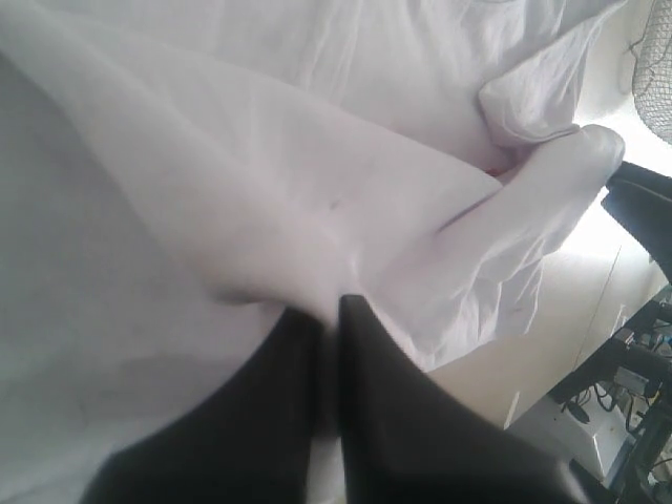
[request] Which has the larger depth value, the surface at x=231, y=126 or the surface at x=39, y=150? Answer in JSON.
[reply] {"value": "surface at x=231, y=126"}
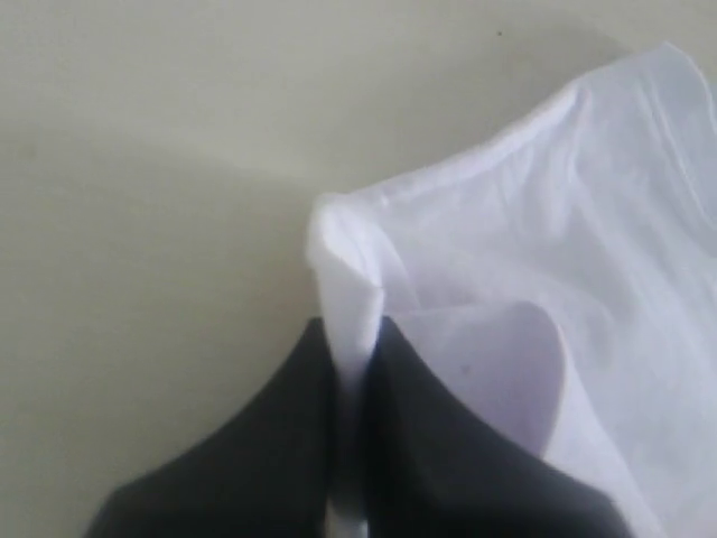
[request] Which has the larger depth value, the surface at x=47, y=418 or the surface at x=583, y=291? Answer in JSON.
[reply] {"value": "surface at x=583, y=291"}
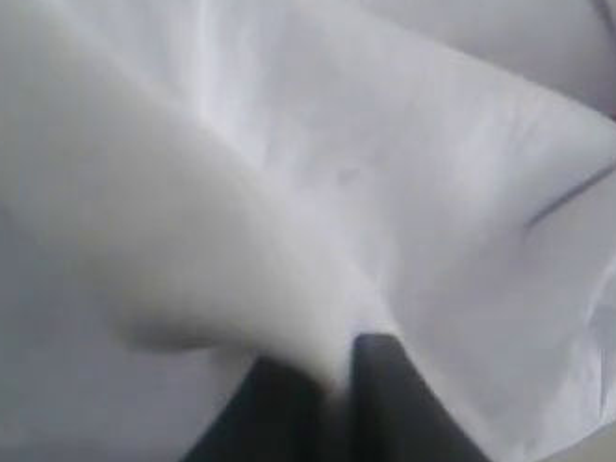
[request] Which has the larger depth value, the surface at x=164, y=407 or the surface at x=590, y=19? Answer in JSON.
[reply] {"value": "surface at x=590, y=19"}
